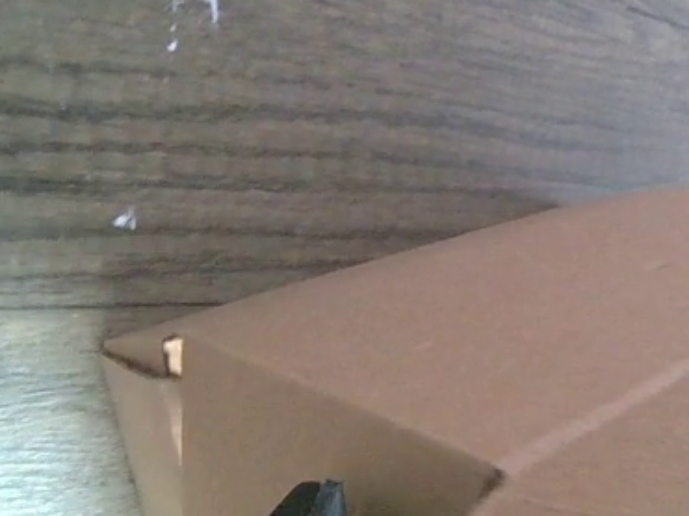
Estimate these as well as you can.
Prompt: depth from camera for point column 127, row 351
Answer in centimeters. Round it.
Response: Approx. 18 centimetres.

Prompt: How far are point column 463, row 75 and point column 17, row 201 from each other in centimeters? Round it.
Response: Approx. 15 centimetres.

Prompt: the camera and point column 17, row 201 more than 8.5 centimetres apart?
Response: Yep.

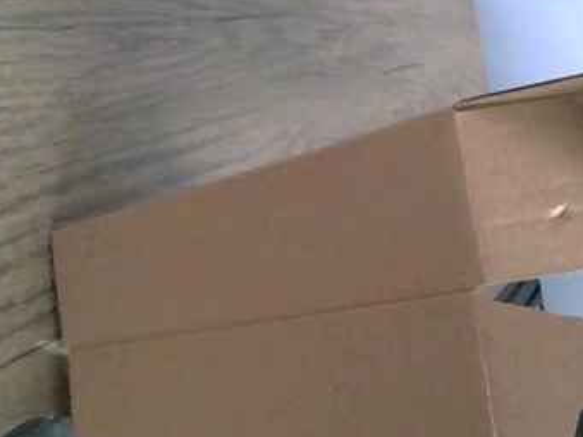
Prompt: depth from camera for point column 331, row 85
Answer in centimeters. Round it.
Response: Approx. 46 centimetres.

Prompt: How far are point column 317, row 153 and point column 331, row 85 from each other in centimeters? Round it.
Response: Approx. 27 centimetres.

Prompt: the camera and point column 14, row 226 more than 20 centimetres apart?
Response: Yep.

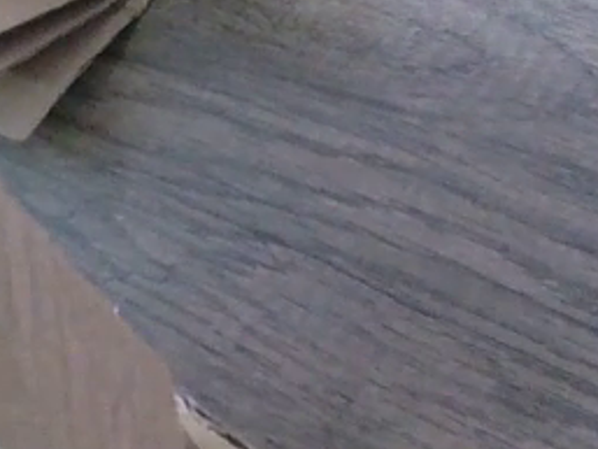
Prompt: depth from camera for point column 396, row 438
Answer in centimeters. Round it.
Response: Approx. 22 centimetres.

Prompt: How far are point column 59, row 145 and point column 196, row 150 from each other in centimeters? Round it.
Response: Approx. 5 centimetres.

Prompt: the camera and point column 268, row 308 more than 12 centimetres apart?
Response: Yep.

